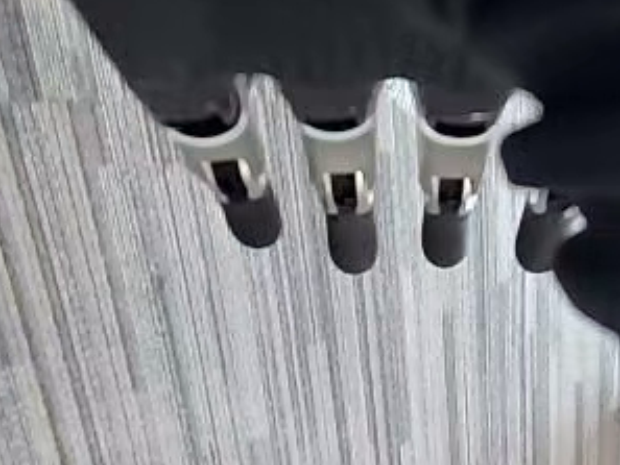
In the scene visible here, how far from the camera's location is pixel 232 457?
68.5 centimetres

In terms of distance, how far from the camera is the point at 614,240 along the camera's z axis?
2.24 inches

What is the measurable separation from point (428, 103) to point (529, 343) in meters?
0.885

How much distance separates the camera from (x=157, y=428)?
0.642 metres

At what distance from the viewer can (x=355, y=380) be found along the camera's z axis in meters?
0.762

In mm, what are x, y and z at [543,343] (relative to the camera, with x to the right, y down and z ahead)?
(370, 173, 944)

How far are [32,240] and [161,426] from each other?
0.211m

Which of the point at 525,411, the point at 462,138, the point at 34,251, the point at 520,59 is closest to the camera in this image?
the point at 520,59

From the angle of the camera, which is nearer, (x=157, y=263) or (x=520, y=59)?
(x=520, y=59)

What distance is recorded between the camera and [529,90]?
6.5 cm

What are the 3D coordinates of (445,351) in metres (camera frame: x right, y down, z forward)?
(0.185, 0.163, 0.835)

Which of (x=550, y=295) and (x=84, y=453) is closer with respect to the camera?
(x=84, y=453)

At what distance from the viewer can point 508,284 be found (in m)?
0.888

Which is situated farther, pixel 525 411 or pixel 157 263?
pixel 525 411

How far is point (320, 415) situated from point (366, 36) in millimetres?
703

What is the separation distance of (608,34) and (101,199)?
590 mm

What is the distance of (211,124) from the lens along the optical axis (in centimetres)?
13.7

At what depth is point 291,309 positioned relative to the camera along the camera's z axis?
713mm

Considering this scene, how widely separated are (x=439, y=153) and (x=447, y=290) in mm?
711

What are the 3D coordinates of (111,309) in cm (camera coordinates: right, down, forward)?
(-18.0, 7.5, 61.4)

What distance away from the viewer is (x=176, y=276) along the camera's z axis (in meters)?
0.643

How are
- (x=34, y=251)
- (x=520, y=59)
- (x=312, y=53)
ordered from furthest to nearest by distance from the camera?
(x=34, y=251), (x=312, y=53), (x=520, y=59)

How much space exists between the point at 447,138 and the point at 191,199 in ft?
1.733
